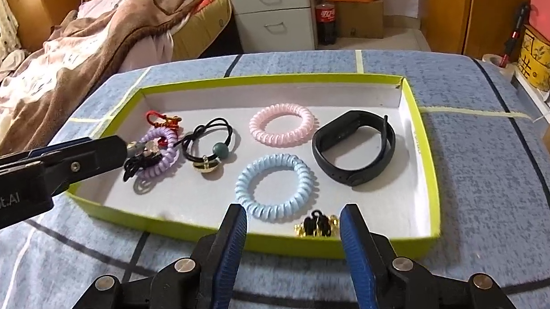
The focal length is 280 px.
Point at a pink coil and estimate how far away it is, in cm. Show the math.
Pixel: (276, 140)
Opposite edges: (249, 129), (314, 120)
Span in pixels = sqrt((314 - 249)^2 + (129 - 120)^2) = 66 px
Actual span: about 5.5 cm
Distance from the camera = focal length * actual span / span in pixels = 280 * 5.5 / 66 = 23.3 cm
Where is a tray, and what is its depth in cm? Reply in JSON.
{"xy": [186, 205], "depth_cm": 19.2}
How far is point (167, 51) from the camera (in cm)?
82.8
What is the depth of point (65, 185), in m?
0.097
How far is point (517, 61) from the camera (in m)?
0.723
